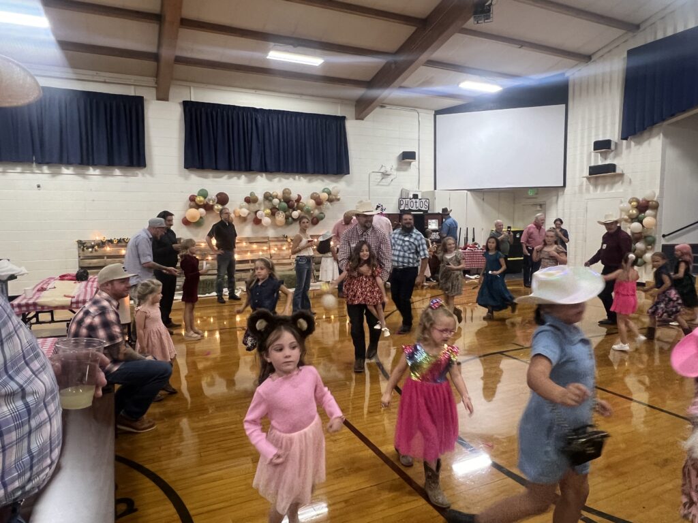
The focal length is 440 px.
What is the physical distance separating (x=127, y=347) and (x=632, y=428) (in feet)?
12.1

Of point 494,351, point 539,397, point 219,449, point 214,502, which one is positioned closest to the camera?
point 539,397

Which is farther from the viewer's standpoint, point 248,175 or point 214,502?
point 248,175

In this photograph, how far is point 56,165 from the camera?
8.45m

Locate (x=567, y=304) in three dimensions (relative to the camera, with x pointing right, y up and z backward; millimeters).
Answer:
(839, -164, -1674)

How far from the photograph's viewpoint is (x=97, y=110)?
28.2 ft

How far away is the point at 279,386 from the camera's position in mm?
1905

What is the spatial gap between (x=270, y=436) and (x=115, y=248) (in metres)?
8.14

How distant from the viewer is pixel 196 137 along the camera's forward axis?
9352 millimetres

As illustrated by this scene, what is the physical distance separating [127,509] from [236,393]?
5.19 feet

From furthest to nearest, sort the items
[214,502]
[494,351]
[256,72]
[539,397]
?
[256,72] → [494,351] → [214,502] → [539,397]

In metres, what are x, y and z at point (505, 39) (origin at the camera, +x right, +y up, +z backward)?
(3.05, 4.33, -8.52)

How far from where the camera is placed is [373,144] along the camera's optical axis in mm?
11297

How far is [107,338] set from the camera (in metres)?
2.84

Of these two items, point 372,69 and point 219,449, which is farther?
point 372,69

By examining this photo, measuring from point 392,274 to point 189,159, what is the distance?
585cm

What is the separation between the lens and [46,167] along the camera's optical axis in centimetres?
839

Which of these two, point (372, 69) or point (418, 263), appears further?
point (372, 69)

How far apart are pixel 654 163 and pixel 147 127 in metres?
10.8

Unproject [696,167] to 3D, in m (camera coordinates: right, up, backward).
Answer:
(7.61, 2.07, -9.54)

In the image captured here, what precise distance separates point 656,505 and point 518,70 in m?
10.0

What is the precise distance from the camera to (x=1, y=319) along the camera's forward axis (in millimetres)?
998

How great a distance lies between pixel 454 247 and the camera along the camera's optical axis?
6.18m
